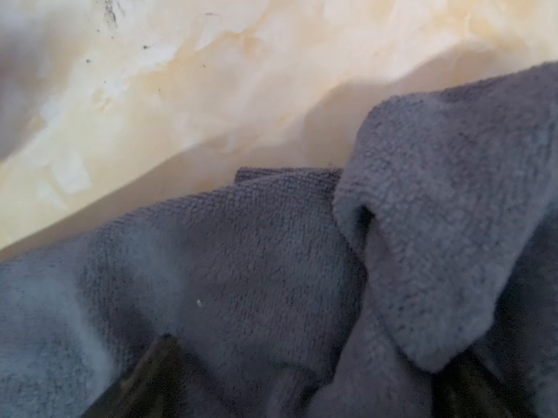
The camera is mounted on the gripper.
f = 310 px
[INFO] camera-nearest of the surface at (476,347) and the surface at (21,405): The surface at (476,347)
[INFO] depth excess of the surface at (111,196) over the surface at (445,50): 2.6 cm
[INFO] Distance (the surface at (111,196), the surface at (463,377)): 12.9 cm
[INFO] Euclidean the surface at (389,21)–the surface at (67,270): 13.8 cm
